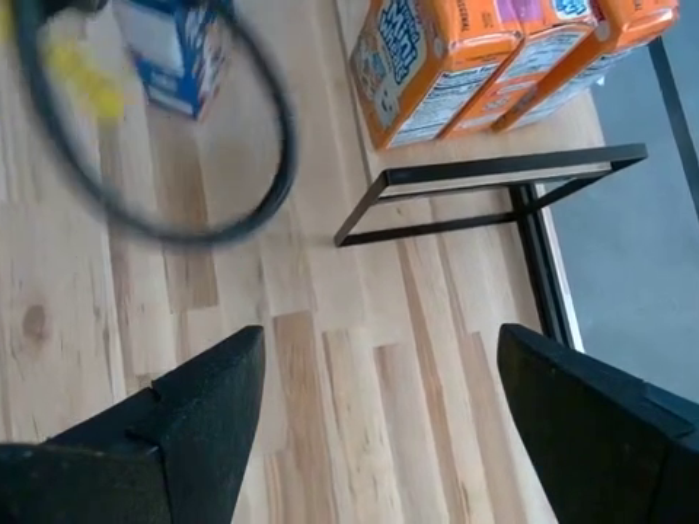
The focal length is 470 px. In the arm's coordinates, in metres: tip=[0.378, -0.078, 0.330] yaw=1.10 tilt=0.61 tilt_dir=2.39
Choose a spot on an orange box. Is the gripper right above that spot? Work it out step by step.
Orange box: at (436, 44)
Going straight down, the gripper lands at: (284, 362)
Error right in the picture ~ 0.050 m
Error up in the picture ~ 0.146 m
Picture right, in the arm's axes = (cos(yaw), sin(yaw)) = (cos(1.10), sin(1.10)) = (0.454, 0.891)
Picture up, in the arm's axes = (-sin(yaw), cos(yaw)) = (-0.891, 0.454)
Move = error right * picture right + error up * picture up = 0.050 * (0.454, 0.891) + 0.146 * (-0.891, 0.454) = (-0.107, 0.111) m
Goal = tip + move = (0.378, -0.078) + (-0.107, 0.111) = (0.271, 0.033) m
Distance to move = sqrt((-0.107)**2 + 0.111**2) = 0.154 m
Lined up (within 0.02 m)? 0.154 >= 0.02, so no
